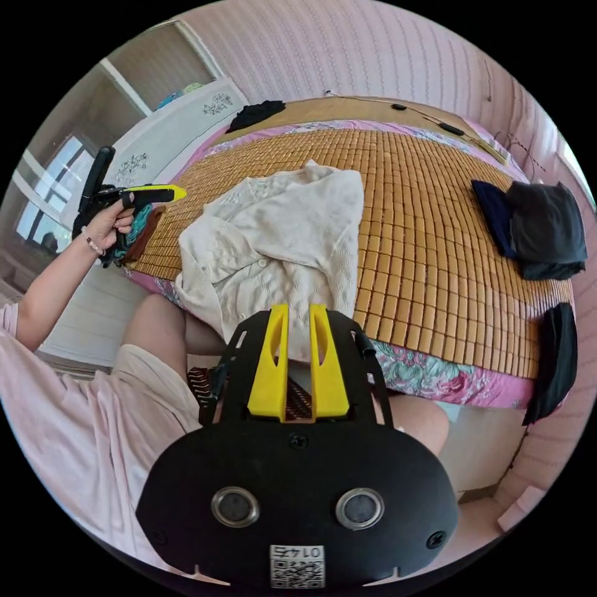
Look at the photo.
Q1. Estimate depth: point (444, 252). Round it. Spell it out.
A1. twelve inches

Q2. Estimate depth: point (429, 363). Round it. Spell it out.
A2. ten inches

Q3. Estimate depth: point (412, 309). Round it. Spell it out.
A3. eleven inches

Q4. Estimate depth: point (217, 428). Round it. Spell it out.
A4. two inches

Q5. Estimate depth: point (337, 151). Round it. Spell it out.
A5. nineteen inches

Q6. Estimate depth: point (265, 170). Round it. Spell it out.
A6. twenty-two inches

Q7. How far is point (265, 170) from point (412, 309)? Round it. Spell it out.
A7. twenty-seven inches

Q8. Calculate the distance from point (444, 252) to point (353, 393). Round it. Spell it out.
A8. sixteen inches

